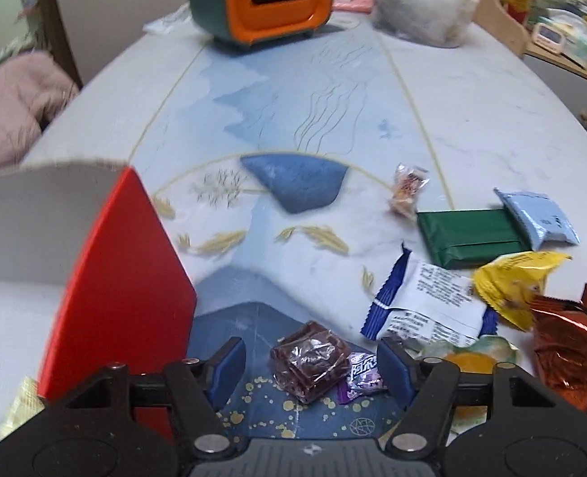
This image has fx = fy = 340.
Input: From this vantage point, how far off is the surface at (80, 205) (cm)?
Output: Looks like 14.4 cm.
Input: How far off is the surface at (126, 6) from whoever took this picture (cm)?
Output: It's about 75.5 cm away.
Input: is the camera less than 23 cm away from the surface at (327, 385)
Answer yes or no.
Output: Yes
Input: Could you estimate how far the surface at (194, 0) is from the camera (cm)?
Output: The depth is 41.0 cm.
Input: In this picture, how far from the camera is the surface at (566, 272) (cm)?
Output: It's roughly 21.0 cm from the lens.
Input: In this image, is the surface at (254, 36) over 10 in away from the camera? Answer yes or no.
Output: Yes
